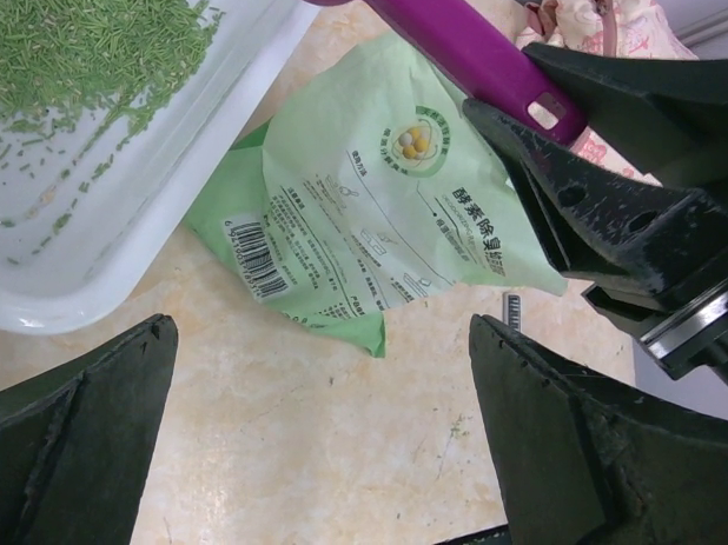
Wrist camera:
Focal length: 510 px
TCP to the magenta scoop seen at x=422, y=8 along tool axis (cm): 12.1
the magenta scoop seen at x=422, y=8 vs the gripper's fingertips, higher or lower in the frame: higher
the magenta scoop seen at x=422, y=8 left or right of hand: right
